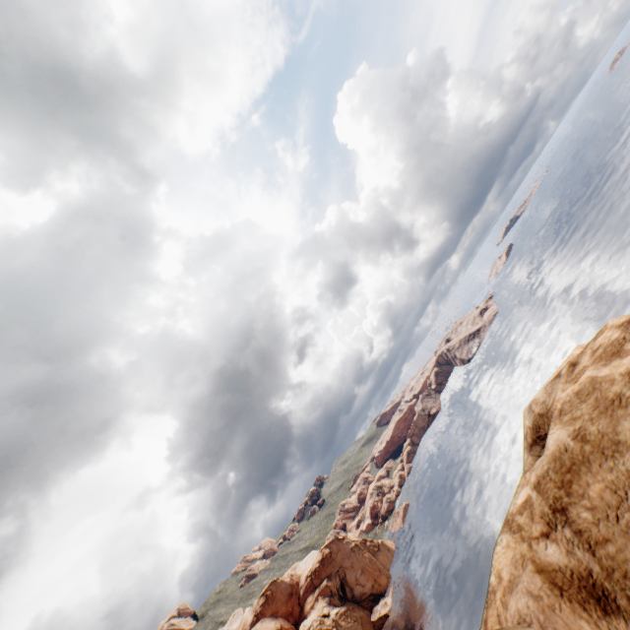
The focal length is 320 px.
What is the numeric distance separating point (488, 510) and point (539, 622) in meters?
75.9

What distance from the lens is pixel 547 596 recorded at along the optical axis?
114 inches

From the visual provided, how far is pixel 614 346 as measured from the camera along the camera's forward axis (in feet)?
11.0

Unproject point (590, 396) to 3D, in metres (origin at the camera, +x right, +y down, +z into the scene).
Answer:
(2.98, 0.88, 3.41)

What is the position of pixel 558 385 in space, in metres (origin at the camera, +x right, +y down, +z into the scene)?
(3.27, 0.94, 4.23)

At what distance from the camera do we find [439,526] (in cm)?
7862

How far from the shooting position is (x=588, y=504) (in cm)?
298

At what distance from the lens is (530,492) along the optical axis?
3768 mm

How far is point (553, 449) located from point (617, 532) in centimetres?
96

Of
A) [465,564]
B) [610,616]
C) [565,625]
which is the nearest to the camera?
[610,616]

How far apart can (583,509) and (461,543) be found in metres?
80.9

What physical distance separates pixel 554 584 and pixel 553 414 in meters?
1.75

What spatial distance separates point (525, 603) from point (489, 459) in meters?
85.6

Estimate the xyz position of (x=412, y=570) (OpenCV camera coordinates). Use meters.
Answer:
(24.54, 64.01, 78.94)

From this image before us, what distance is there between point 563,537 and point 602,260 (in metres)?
98.3

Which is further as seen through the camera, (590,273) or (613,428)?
(590,273)

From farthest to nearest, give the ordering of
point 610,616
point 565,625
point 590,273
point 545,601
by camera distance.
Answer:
point 590,273
point 545,601
point 565,625
point 610,616

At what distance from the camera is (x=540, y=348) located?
79812 millimetres

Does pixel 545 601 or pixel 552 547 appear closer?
pixel 545 601

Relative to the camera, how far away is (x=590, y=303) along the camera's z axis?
68.9 meters

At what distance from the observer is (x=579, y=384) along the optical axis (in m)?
3.66

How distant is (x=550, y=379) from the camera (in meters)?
4.79

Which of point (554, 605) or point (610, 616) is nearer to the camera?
point (610, 616)
